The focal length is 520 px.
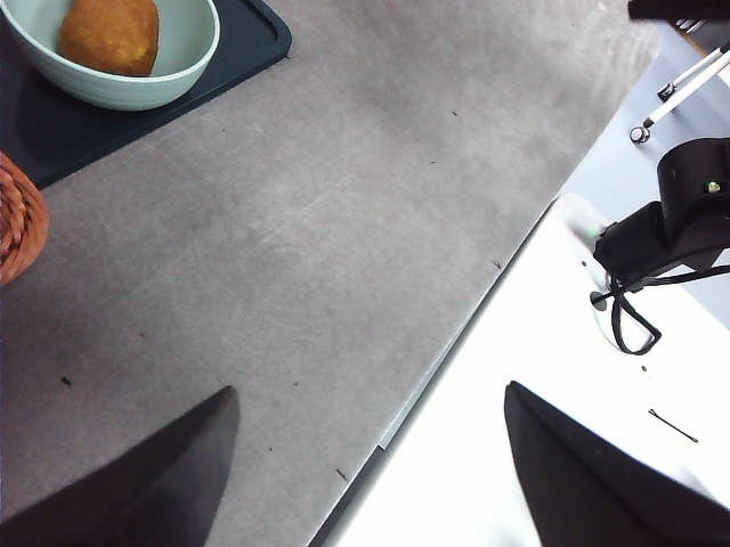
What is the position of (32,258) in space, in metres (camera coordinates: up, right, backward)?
(0.007, -0.151, -0.230)

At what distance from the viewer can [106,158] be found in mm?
328

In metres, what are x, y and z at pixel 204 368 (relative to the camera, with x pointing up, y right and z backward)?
(-0.055, -0.098, -0.301)

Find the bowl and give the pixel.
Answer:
[184, 63]

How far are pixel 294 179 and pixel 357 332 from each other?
124 mm

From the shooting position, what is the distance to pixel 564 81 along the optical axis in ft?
2.017

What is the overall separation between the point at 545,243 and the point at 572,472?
41.5 cm

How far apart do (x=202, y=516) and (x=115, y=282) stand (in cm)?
23.2

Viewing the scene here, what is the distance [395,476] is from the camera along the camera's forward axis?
0.325 metres

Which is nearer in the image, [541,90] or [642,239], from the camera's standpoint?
[642,239]

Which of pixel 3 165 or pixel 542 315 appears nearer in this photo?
pixel 3 165

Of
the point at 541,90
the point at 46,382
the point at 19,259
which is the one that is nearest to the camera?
the point at 19,259

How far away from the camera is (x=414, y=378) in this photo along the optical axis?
1.176 ft

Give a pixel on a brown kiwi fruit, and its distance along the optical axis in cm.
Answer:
(110, 34), 31.1 cm

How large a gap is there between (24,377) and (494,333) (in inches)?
12.10

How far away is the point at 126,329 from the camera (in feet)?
0.953

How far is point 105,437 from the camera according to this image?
26.5cm

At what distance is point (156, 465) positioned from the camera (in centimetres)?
8.6

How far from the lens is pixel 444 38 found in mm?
545
